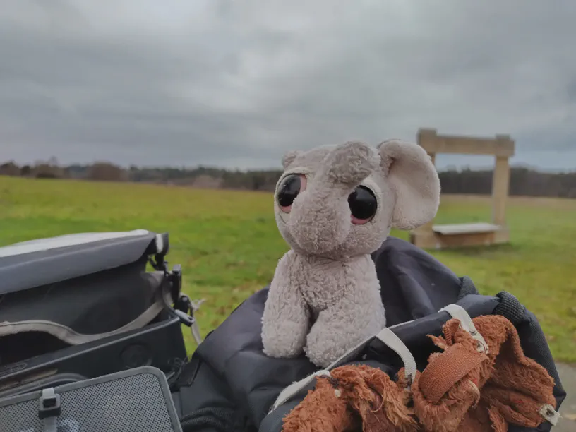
**Guess how far the elephant toy's arm at x=284, y=313 is from the lens. No need to be exact.**
~0.49 m

**will need to grip the elephant toy's arm at x=284, y=313, how wide is it
No need to be exact.**
~0.04 m

**farther from camera: the black plastic buckle at x=176, y=286 or the elephant toy's ear at x=410, y=183?**
the black plastic buckle

